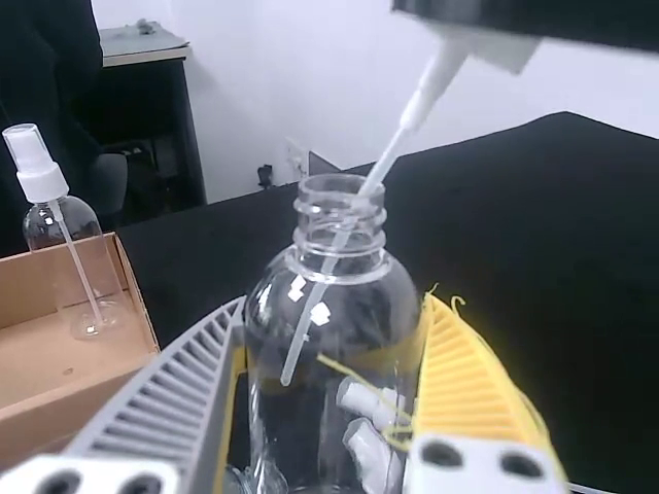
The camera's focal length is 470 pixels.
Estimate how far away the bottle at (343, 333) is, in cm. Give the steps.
Physical span: about 4.2 cm
Opposite edges: (245, 333), (422, 333)
Span in pixels = 422 - 245 = 177 px
Distance from the camera = focal length * physical span / span in pixels = 470 * 4.2 / 177 = 11.2 cm
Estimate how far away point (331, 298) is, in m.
0.101
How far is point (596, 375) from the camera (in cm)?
28.9
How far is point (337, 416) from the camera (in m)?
0.108
